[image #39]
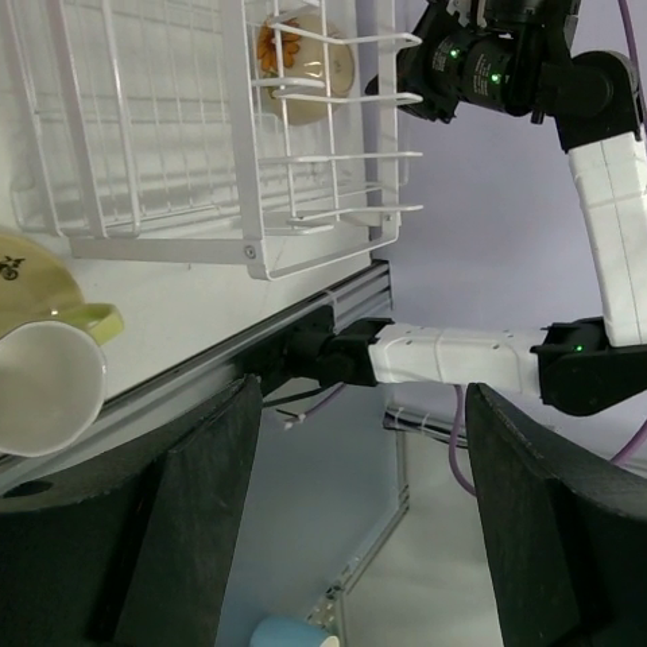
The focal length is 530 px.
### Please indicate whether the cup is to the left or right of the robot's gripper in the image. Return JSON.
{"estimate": "left"}

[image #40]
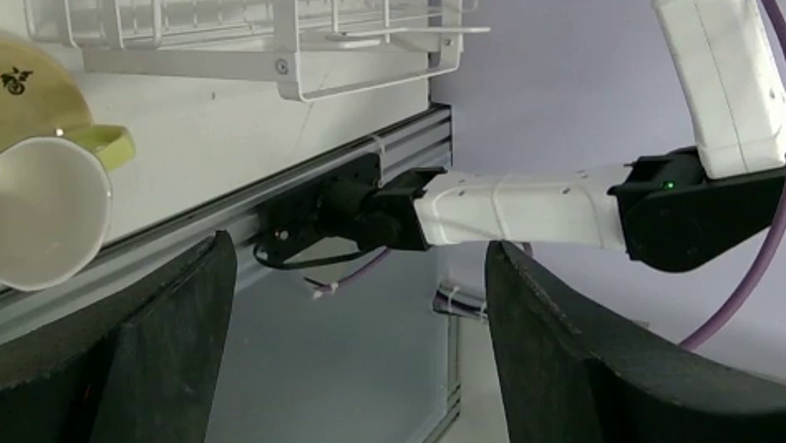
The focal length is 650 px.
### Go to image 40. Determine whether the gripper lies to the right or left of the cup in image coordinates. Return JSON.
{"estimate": "right"}

